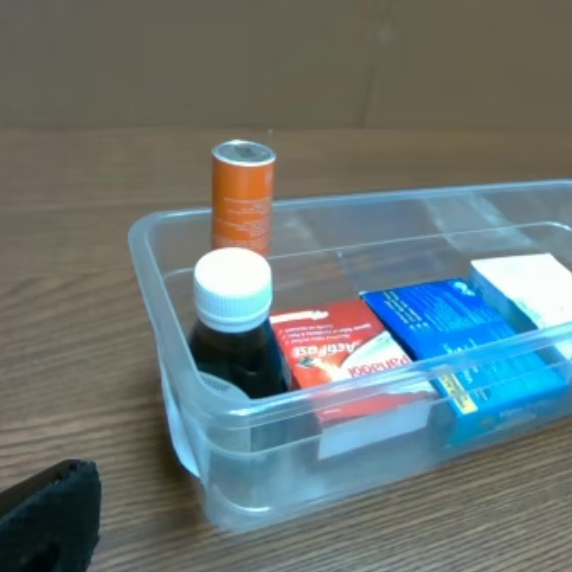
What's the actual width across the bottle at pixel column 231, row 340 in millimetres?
31mm or so.
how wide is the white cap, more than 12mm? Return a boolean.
True
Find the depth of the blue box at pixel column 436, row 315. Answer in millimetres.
347mm, roughly.
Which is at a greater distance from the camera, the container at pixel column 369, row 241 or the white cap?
The container lies farther out.
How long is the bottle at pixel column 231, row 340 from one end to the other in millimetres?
About 59mm, I think.
